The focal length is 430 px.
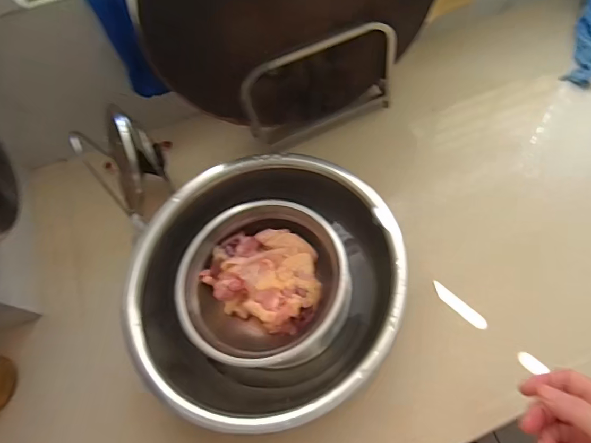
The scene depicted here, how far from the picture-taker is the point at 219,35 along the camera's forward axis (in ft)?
1.512

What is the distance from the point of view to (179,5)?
1.393 feet

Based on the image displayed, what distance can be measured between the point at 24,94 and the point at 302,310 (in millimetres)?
468

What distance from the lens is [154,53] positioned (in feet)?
1.535

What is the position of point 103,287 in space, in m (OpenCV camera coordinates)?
(-0.265, 0.092, 0.674)

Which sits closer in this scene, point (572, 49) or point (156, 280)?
point (156, 280)

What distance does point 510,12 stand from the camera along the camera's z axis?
71.0 cm

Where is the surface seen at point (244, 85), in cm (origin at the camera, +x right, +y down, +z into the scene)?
(-5.7, -16.7, 52.7)

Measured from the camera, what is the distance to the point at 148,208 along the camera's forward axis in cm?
64.0

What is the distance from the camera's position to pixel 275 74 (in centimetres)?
54.2

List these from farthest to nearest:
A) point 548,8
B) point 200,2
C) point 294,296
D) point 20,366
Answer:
point 548,8
point 20,366
point 294,296
point 200,2

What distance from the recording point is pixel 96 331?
0.652 metres

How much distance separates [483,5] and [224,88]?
0.529 metres

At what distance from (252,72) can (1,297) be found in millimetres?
431

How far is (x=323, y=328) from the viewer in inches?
19.72

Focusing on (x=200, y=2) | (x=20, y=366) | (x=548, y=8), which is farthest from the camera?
(x=548, y=8)

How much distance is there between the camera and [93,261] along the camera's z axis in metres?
0.683

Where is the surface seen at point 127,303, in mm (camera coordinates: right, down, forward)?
(-185, 92, 535)

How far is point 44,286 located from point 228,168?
299mm

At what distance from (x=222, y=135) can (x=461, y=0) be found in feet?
1.464

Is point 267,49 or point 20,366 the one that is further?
point 20,366

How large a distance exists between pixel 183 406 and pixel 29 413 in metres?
0.236

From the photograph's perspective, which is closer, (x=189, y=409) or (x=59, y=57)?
(x=189, y=409)
